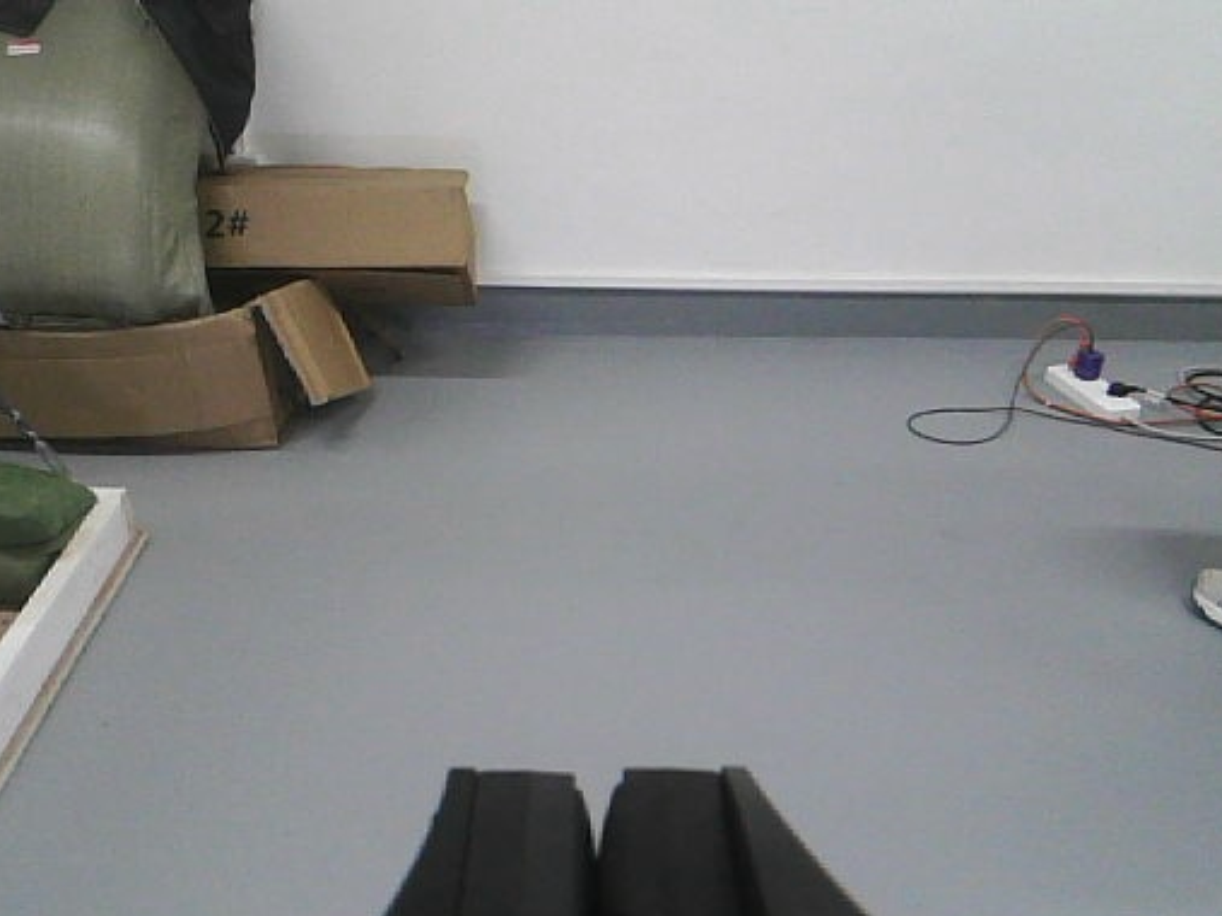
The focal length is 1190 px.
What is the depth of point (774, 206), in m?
2.48
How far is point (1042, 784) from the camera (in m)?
1.44
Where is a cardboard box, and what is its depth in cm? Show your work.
Pixel: (386, 235)
Endpoints: (337, 167), (337, 297)
Span in pixels = 297 - 167 = 130 px
Actual span ~ 25.6 cm
Depth = focal length * actual span / span in pixels = 1190 * 25.6 / 130 = 234.3 cm
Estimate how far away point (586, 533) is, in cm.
191.3
